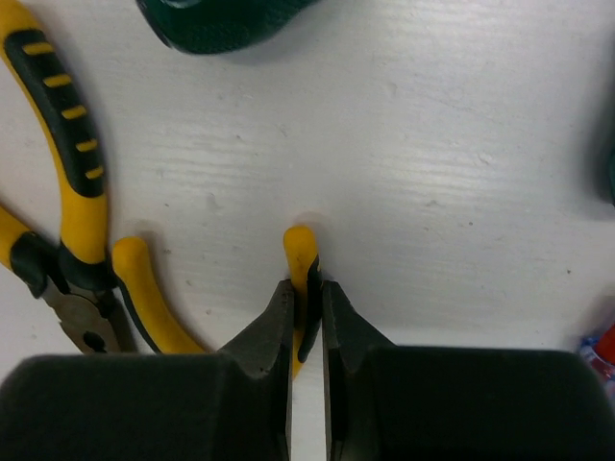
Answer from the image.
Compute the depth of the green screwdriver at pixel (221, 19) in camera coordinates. 8.7 cm.
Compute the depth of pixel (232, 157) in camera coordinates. 12.9 cm.
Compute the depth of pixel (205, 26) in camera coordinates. 8.7 cm.
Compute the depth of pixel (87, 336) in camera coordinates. 15.5 cm.
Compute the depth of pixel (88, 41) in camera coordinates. 11.5 cm.
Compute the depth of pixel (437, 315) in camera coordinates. 15.3 cm.
